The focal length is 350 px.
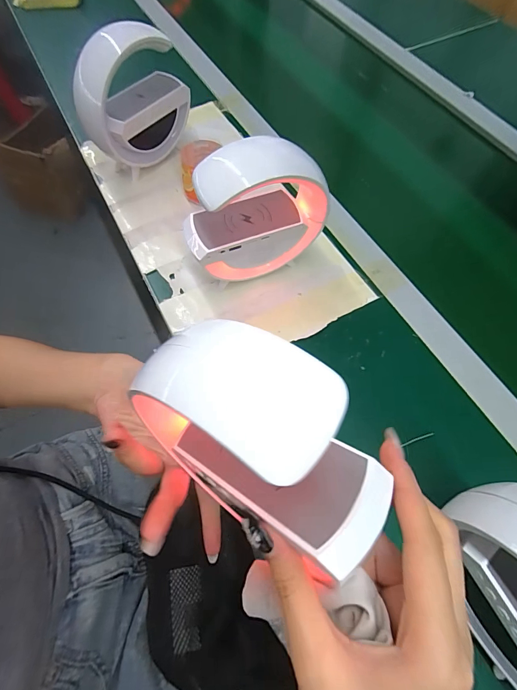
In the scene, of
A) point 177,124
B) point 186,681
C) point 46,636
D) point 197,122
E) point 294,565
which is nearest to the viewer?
point 294,565

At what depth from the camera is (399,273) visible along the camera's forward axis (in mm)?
442

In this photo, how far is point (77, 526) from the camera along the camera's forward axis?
1.264 feet

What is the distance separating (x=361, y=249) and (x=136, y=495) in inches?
16.85

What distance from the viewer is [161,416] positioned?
0.789ft

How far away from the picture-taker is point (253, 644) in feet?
1.33

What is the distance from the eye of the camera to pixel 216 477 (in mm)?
197

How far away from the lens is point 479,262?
1.868 ft

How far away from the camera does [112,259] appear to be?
146.1 centimetres

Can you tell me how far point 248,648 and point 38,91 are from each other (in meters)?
1.87

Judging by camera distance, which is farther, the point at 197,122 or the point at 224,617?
the point at 197,122

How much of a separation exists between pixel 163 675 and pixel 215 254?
0.46 m

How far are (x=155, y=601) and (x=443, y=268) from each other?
24.39 inches

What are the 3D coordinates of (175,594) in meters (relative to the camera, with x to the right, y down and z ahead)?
(-0.099, 0.283, 0.414)

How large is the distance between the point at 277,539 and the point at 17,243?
2.11 metres

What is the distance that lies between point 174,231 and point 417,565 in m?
0.42

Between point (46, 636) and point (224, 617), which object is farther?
point (224, 617)

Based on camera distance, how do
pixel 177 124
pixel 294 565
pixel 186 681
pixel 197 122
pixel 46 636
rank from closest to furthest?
1. pixel 294 565
2. pixel 46 636
3. pixel 186 681
4. pixel 177 124
5. pixel 197 122

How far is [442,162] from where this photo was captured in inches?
24.83

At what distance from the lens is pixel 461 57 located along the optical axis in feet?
2.44

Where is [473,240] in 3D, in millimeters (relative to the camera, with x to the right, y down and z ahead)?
(341, -173, 583)

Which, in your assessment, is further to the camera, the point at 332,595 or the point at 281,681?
the point at 281,681

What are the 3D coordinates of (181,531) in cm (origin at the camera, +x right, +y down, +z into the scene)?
(-9.8, 22.3, 43.5)
